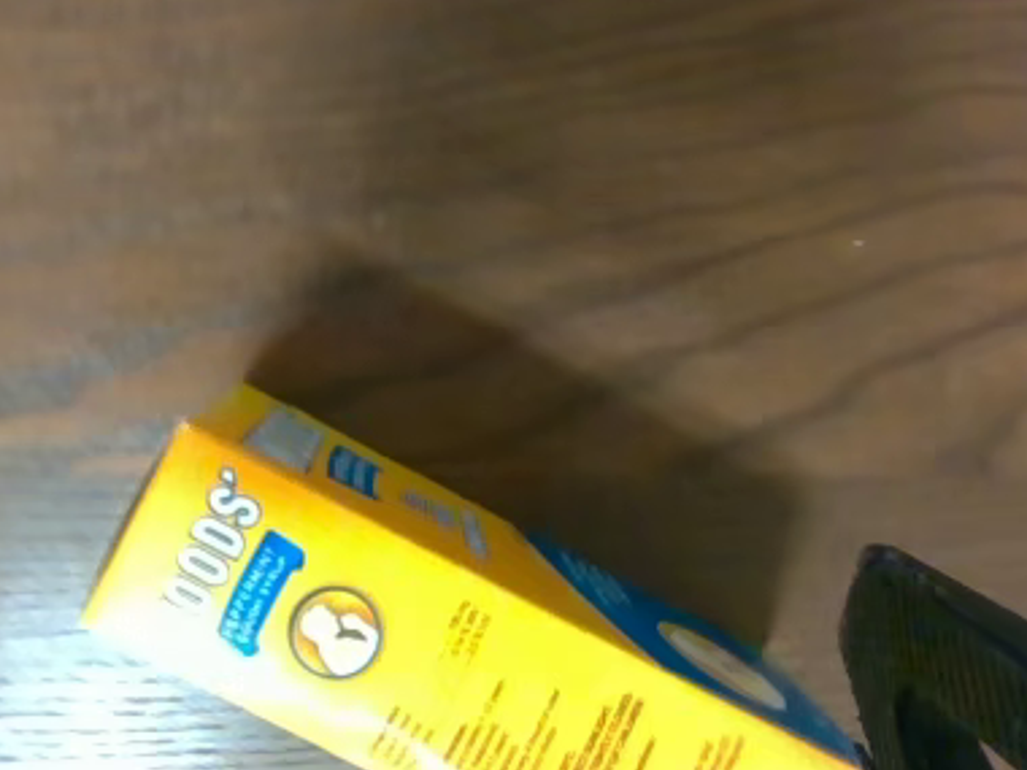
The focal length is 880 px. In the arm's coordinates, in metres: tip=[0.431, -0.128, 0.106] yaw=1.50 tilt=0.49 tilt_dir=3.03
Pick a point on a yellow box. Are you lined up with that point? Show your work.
Yellow box: pixel (312, 582)
Where the gripper would land: (402, 500)
Gap right in the image ≈ -0.015 m
Gap up in the image ≈ -0.012 m
Image right, in the arm's axes = (cos(yaw), sin(yaw)) = (cos(1.50), sin(1.50)) = (0.071, 0.997)
Image up, in the arm's axes = (-sin(yaw), cos(yaw)) = (-0.997, 0.071)
Move = gap right × image right + gap up × image up = -0.015 × (0.071, 0.997) + (-0.012) × (-0.997, 0.071) = (0.011, -0.016) m
Goal = tip + move = (0.431, -0.128) + (0.011, -0.016) = (0.442, -0.144) m
Distance to move = √(0.011² + (-0.016)²) = 0.019 m
Lined up (within 0.02 m)? 0.019 < 0.02, so yes
